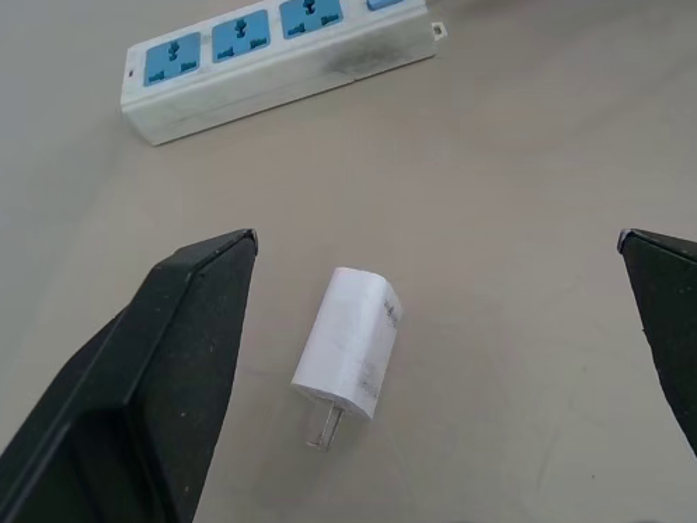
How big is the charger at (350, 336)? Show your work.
Actual size ≈ 7.1 cm
Endpoints: (317, 449), (370, 272)
Apparent size = sqrt((370 - 317)^2 + (449 - 272)^2) = 185 px
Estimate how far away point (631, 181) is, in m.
0.23
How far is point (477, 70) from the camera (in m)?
0.29
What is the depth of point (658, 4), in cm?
28.4
